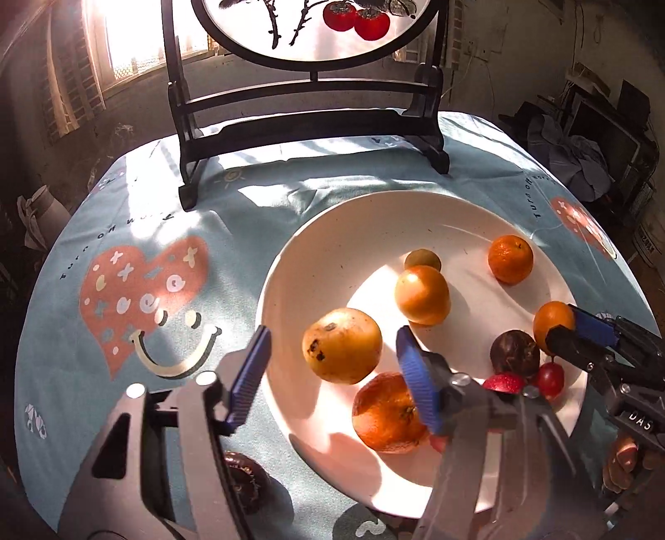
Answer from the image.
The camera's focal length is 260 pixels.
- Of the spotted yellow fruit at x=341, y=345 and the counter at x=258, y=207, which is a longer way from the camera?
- the counter
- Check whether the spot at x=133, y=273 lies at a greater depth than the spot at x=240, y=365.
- yes
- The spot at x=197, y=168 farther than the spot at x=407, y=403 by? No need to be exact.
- 19 cm
